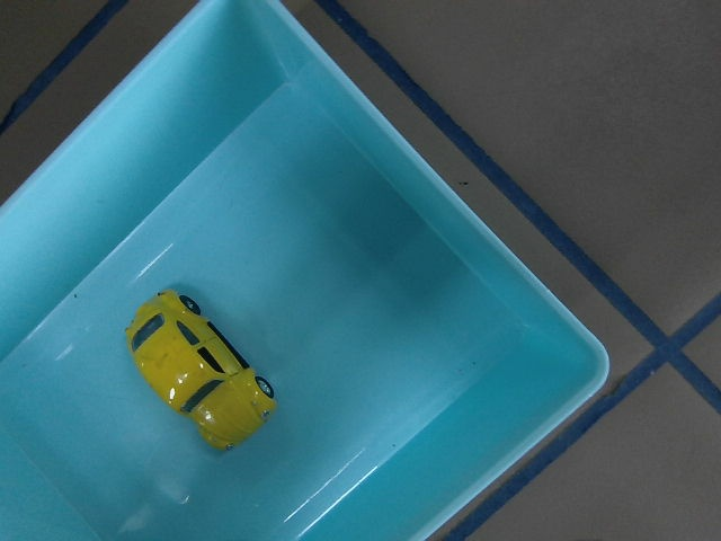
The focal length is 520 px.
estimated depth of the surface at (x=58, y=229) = 11 inches
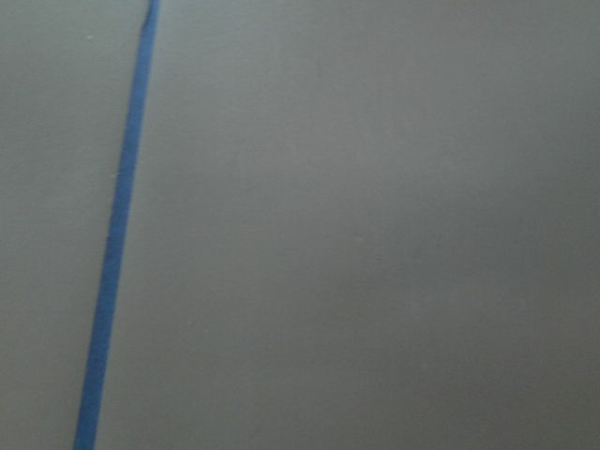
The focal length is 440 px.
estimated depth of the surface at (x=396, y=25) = 12 inches
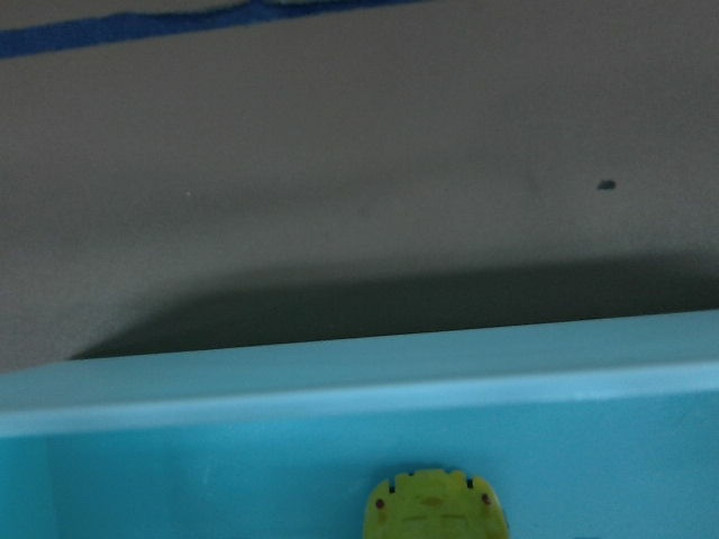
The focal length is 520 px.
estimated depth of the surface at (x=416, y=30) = 7 inches
